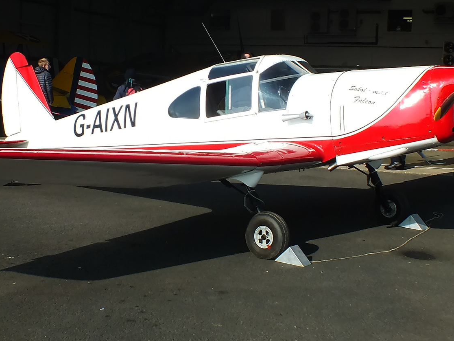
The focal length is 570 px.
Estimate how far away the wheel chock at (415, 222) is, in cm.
617.2
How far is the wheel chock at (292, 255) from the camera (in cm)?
495.3
